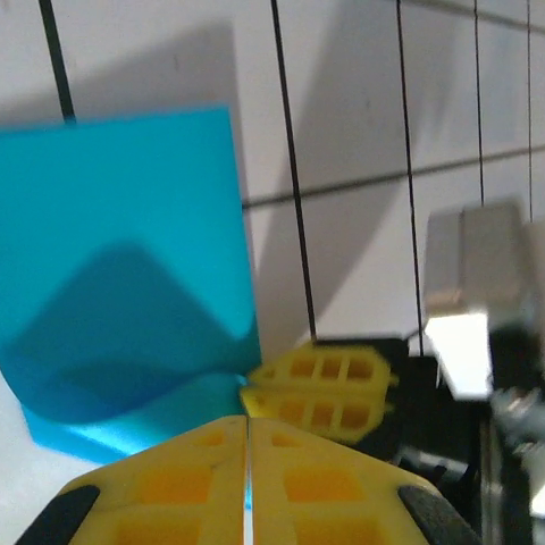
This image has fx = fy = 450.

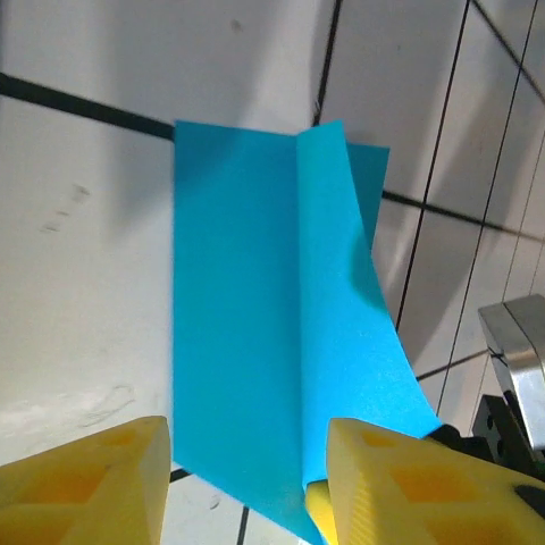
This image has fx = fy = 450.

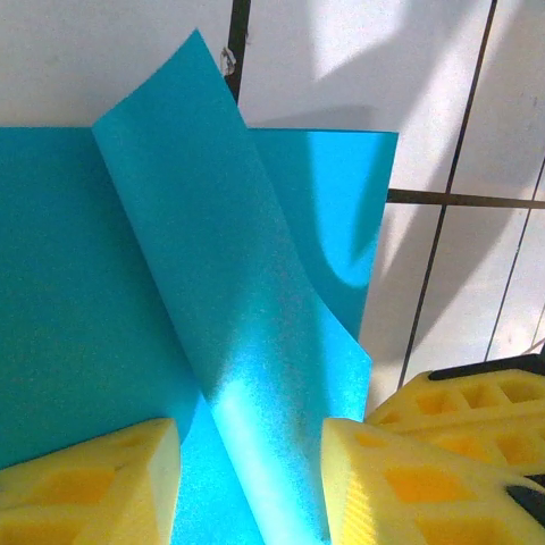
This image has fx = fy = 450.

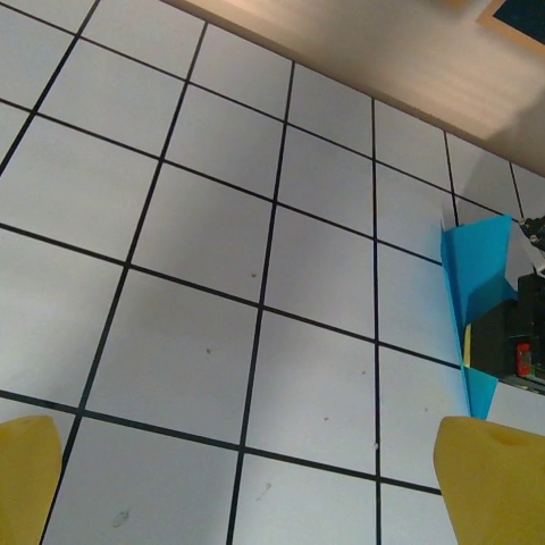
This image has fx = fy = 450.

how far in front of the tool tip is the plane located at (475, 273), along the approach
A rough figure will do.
27 cm.

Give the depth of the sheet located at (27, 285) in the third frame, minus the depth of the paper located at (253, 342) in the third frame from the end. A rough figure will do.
-9 cm.

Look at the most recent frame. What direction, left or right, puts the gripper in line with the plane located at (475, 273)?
Right.

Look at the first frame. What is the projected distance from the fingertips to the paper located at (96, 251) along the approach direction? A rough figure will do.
7 cm.

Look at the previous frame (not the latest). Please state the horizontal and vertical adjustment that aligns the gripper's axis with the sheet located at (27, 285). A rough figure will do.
3 cm to the left, 4 cm up.

